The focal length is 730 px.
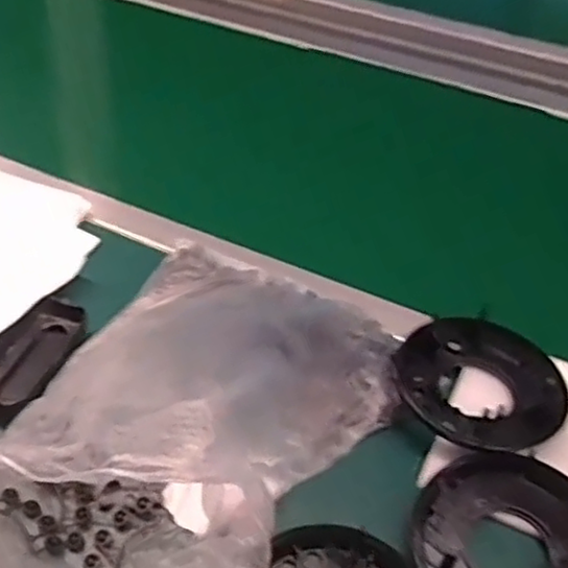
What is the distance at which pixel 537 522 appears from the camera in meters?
0.498

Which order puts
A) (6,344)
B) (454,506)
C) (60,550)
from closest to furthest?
(60,550)
(454,506)
(6,344)

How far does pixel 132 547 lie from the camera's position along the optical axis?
47.5 cm

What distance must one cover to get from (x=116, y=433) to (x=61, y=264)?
0.315 meters

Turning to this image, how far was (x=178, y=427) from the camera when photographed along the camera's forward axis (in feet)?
1.187

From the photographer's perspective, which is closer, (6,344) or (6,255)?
(6,344)

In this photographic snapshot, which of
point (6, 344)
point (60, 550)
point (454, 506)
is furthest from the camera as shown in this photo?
point (6, 344)

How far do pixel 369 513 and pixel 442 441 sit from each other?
0.308 feet

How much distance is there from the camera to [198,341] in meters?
0.460

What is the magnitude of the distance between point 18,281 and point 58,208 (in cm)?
10.9

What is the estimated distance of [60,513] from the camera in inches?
19.18

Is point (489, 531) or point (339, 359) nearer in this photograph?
point (489, 531)

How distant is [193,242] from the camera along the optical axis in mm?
683

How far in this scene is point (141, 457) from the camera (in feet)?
1.158

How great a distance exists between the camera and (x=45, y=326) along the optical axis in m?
0.595

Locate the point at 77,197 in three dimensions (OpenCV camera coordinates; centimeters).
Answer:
(-20.6, -8.6, 72.3)

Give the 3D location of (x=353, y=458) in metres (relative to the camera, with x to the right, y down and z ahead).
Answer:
(0.056, 0.142, 0.588)

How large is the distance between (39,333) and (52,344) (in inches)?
0.61

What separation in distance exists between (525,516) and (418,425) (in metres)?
0.102

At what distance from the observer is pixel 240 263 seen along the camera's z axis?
0.668m

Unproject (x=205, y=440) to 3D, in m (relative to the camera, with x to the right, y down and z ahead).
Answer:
(-0.040, 0.080, 0.367)

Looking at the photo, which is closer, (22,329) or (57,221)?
(22,329)

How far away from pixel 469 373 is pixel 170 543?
26.7 cm
